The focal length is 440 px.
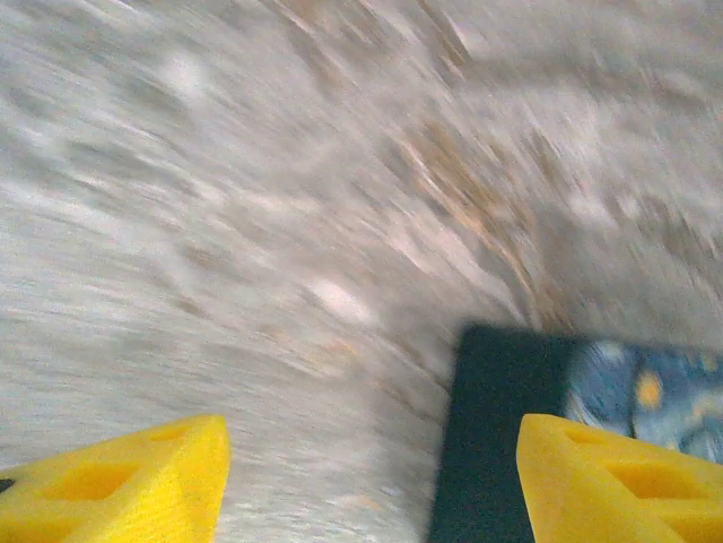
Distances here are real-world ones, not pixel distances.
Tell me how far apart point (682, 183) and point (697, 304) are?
0.08 metres

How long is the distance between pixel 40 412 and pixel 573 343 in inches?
7.60

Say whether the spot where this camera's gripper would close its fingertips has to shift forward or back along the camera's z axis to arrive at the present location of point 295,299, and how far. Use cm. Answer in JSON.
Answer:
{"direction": "forward", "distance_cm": 9.9}

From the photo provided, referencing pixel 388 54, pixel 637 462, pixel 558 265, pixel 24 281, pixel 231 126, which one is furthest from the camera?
pixel 558 265

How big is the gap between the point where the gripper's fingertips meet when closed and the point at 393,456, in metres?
0.13

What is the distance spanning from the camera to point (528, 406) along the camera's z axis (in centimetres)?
16.6

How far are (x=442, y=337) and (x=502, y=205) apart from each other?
76 mm

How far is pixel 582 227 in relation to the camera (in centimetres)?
25.0

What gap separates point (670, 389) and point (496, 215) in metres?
0.11

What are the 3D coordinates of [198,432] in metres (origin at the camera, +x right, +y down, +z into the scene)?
(-0.031, 0.029, 0.080)

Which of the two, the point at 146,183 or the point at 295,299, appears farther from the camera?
the point at 295,299

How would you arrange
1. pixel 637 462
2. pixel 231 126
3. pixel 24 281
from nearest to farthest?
pixel 637 462
pixel 24 281
pixel 231 126

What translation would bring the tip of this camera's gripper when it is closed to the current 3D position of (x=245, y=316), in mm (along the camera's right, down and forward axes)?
(-52, -17, 91)

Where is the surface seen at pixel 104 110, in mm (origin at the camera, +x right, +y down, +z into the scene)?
(-99, -61, 165)

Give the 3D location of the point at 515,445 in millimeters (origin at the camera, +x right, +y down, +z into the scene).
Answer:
(57, 67, 170)

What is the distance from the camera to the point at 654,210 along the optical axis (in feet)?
0.89

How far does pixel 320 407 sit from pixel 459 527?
0.08m

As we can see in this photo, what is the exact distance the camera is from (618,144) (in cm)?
25.9

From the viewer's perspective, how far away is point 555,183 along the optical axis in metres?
0.24

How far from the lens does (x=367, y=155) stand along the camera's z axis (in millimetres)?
203

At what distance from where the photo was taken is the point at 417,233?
212mm

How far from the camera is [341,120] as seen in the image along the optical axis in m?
0.20

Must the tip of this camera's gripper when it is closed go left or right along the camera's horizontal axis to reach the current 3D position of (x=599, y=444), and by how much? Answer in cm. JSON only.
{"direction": "right", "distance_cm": 3.8}

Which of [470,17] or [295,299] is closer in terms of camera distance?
[295,299]

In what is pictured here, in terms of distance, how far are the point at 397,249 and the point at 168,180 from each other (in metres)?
0.10

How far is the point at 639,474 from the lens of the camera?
70mm

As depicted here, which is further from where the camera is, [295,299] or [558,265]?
[558,265]
